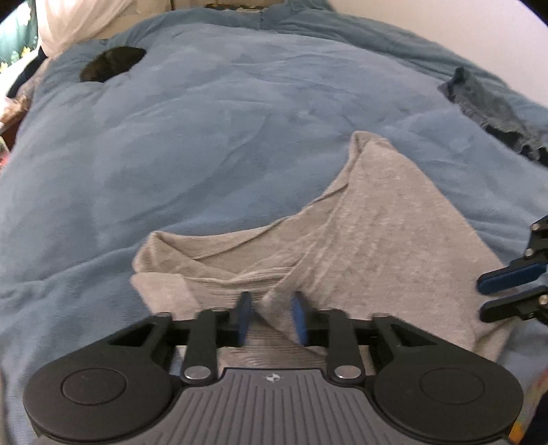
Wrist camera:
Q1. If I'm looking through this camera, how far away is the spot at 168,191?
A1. 23.6 cm

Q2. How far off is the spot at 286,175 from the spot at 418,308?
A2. 16.3 cm

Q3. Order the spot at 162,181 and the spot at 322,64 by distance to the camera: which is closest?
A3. the spot at 162,181

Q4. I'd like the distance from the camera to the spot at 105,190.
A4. 23.7 cm

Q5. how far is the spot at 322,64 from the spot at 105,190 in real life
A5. 39.5 cm

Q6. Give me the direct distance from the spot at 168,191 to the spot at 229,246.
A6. 9.8 cm

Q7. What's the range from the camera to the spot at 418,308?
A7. 14.4 cm

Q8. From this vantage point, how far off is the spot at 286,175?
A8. 23.7 cm

